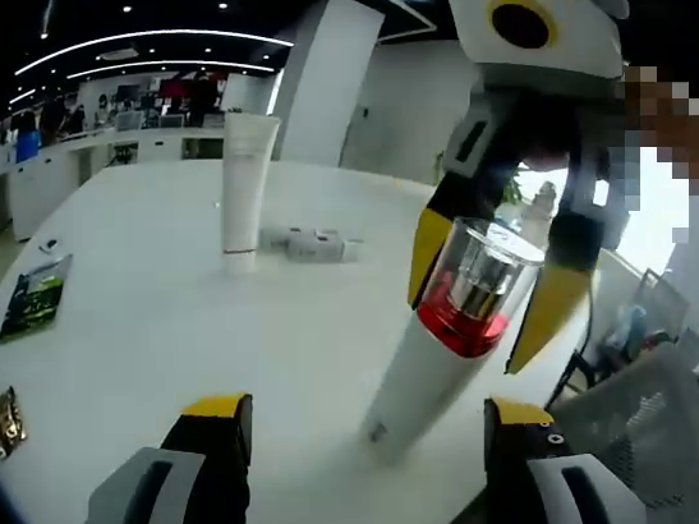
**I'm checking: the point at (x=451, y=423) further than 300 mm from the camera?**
No

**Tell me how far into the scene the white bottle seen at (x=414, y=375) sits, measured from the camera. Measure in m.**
0.119

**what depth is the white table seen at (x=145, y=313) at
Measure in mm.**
217

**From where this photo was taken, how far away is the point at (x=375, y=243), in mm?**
514

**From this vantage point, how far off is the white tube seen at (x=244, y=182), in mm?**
260

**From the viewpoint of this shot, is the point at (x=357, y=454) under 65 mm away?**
No

